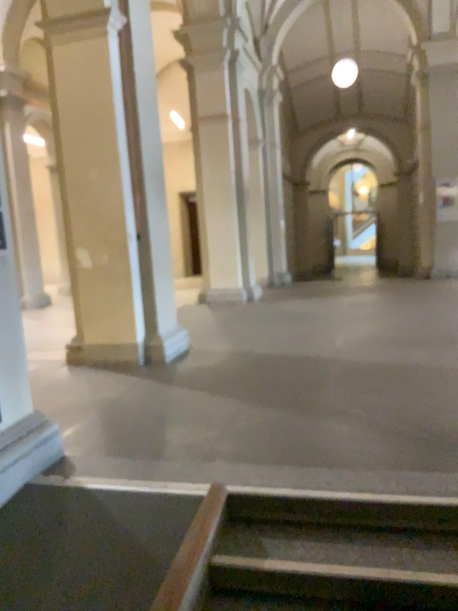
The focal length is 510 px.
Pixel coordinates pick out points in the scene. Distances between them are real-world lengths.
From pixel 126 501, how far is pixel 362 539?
3.46 ft

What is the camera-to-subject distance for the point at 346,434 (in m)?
2.93

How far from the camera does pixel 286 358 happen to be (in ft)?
15.6

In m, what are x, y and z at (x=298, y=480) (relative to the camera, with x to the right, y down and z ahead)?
(0.33, 0.86, 2.44)

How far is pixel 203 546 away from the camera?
6.63 feet

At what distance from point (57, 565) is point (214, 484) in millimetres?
732

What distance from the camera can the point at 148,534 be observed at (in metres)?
2.10

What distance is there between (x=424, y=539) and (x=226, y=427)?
1.33 metres

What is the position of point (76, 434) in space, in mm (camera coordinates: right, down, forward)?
(-939, 839, 3188)

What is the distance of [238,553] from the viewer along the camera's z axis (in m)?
2.12

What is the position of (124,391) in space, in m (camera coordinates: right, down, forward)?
(-0.82, 0.73, 4.07)

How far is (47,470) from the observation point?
8.85 ft

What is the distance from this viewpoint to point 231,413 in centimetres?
343

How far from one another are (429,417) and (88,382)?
2725 mm

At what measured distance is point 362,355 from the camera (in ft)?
15.1

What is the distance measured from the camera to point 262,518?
2.34m

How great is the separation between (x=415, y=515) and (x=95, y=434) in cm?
188
